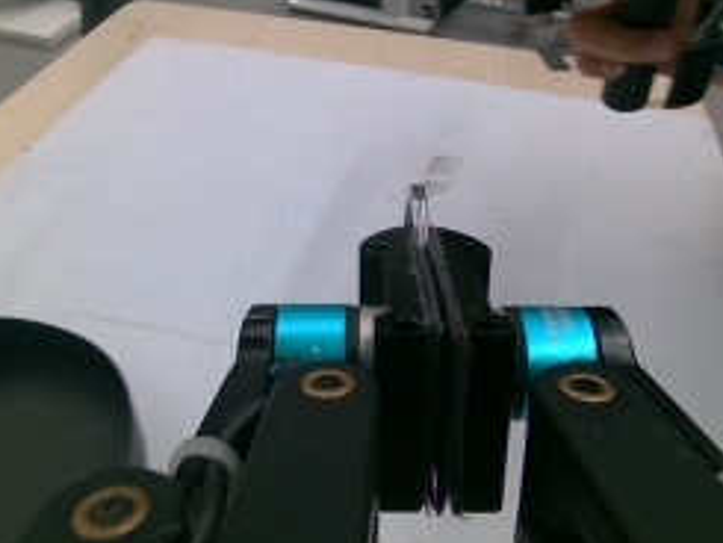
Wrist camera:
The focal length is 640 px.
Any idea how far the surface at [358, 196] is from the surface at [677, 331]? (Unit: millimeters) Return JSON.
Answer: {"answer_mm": 213}
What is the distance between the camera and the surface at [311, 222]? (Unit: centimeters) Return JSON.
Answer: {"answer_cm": 41.4}
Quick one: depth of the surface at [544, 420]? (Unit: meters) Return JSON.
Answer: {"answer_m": 0.070}
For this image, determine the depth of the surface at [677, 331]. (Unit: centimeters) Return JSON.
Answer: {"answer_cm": 36.4}
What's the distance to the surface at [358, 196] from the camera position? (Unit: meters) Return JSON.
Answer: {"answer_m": 0.436}
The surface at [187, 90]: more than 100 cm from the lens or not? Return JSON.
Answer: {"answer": false}
